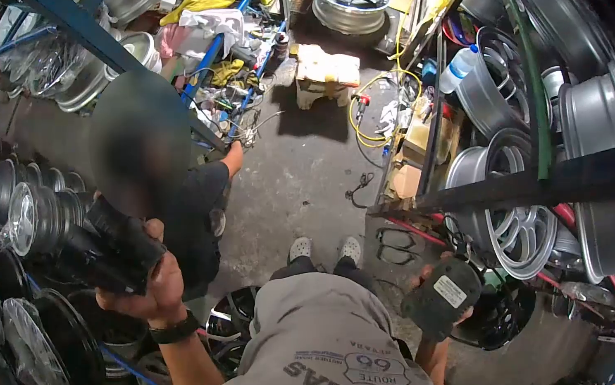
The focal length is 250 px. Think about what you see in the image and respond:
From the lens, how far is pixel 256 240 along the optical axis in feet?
4.198

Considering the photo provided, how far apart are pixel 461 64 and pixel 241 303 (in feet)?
4.446

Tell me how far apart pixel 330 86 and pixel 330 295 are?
1.015 meters

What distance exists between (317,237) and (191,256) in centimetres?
64.3

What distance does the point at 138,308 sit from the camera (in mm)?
222

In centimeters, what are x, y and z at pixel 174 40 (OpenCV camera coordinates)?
(-47.1, -58.2, 72.7)

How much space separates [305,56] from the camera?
113.3cm

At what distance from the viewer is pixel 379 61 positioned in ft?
4.436

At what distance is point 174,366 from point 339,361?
23.8cm

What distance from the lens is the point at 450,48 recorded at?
0.840 m

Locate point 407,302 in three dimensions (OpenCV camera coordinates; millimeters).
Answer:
(150, 154, 321)

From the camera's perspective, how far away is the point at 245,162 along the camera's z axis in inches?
52.71

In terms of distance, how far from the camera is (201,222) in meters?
0.899

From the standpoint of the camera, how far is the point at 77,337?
0.534 metres

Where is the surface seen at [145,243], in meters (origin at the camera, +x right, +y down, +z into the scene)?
(-0.151, 0.047, 0.200)

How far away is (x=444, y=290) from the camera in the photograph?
298 mm

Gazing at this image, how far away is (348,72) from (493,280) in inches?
47.35

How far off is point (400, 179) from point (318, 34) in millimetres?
1033
